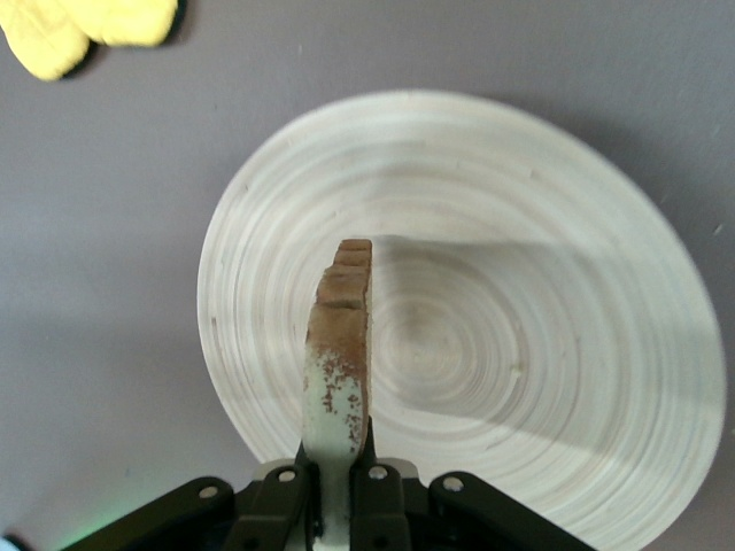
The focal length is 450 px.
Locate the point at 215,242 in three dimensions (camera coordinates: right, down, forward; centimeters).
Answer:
(-10.1, -2.2, 28.8)

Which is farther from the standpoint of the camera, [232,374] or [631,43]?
[232,374]

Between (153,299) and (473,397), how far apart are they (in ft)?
0.961

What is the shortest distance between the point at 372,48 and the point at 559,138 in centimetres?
12.2

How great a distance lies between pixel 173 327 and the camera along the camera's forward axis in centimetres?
39.7

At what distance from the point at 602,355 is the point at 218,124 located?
0.920 ft

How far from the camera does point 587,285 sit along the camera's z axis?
0.697 feet

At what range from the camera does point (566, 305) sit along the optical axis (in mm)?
224

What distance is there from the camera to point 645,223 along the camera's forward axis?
7.33 inches

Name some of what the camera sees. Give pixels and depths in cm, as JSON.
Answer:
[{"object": "toast", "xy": [338, 344], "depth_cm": 11.4}, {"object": "plate", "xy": [550, 344], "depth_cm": 23.6}]

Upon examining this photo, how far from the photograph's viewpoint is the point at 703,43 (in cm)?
18.9

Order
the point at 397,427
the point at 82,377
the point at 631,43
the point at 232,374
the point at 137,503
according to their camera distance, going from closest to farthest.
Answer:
1. the point at 631,43
2. the point at 397,427
3. the point at 232,374
4. the point at 82,377
5. the point at 137,503

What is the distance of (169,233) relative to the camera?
1.196 ft

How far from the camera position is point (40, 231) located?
441mm

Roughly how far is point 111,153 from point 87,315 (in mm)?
182

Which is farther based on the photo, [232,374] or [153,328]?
[153,328]

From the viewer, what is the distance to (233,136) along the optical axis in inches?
12.12

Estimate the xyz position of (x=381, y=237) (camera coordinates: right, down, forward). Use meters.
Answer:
(0.007, -0.024, 0.262)
